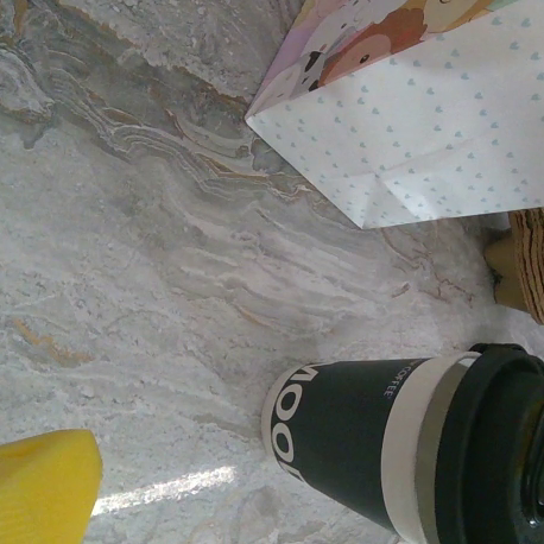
- Which way does the lid travel if it's shoved inward, toward the photo's middle, left or right?
(A) right (B) left
- (B) left
- With 12 o'clock as straight ahead, which is closer to the direction of the lid for a viewer at the camera looking where it looks: 9 o'clock or 3 o'clock?
(A) 9 o'clock (B) 3 o'clock
- (B) 3 o'clock
